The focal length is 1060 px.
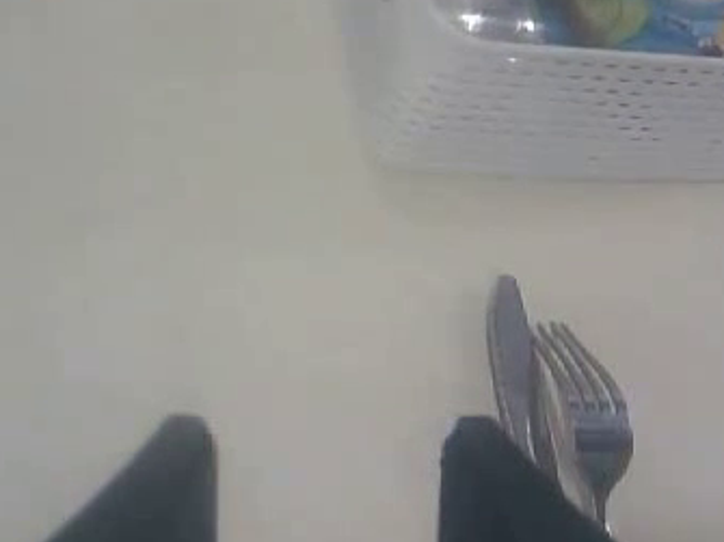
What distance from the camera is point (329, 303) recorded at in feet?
1.303

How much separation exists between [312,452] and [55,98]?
0.166 m

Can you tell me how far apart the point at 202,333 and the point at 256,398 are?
0.030 metres

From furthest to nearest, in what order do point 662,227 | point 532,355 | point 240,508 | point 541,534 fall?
point 662,227, point 532,355, point 240,508, point 541,534

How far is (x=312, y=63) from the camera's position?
453 mm

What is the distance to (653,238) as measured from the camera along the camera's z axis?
0.465 m

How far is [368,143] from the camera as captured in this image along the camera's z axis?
43.8cm

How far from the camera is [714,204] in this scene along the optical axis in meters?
0.488

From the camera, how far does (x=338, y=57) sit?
18.06 inches

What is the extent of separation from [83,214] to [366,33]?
0.135 meters

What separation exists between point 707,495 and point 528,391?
3.22 inches

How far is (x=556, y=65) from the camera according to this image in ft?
1.205

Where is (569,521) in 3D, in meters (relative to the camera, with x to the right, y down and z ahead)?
(0.018, 0.022, 0.094)

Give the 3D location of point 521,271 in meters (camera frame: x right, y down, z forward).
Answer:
(0.065, 0.000, 0.434)

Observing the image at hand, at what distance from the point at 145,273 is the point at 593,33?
0.191 meters

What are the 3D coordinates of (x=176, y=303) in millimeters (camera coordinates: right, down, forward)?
(-66, 11, 376)

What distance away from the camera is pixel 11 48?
0.406 m

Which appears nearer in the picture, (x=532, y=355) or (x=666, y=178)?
(x=532, y=355)

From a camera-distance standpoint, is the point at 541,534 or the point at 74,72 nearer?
the point at 541,534

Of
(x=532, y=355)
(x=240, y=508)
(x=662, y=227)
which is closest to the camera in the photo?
(x=240, y=508)

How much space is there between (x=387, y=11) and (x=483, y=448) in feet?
1.021

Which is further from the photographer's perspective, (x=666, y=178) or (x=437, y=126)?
(x=666, y=178)

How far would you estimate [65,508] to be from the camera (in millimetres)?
330
